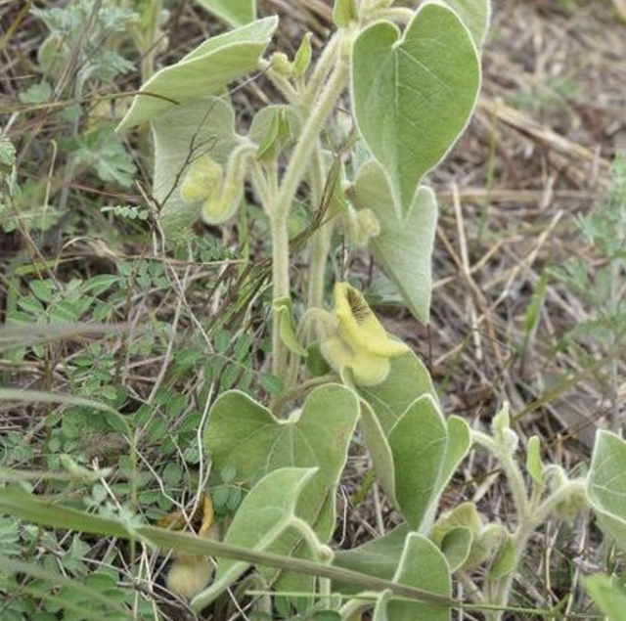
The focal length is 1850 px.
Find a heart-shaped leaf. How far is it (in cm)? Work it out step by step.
Pixel: (401, 238)
Opposite edges: (372, 161), (428, 318)
Span in pixels = √((428 - 372)² + (318 - 161)²) = 167 px
Physical span ≈ 5.0 cm
Distance = focal length · physical span / span in pixels = 1850 · 5.0 / 167 = 55.4 cm
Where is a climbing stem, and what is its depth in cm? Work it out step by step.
Pixel: (292, 187)
Opposite edges: (275, 375), (345, 34)
Span in pixels = √((345 - 275)² + (375 - 34)²) = 348 px
Physical span ≈ 10.0 cm
Distance = focal length · physical span / span in pixels = 1850 · 10.0 / 348 = 53.2 cm
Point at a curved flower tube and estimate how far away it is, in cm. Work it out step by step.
Pixel: (359, 339)
Opposite edges: (336, 284), (377, 383)
Span in pixels = √((377 - 336)² + (383 - 284)²) = 107 px
Physical span ≈ 3.1 cm
Distance = focal length · physical span / span in pixels = 1850 · 3.1 / 107 = 53.6 cm
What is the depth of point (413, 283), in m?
0.56
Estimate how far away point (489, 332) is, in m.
0.71
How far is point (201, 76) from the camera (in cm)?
51.6
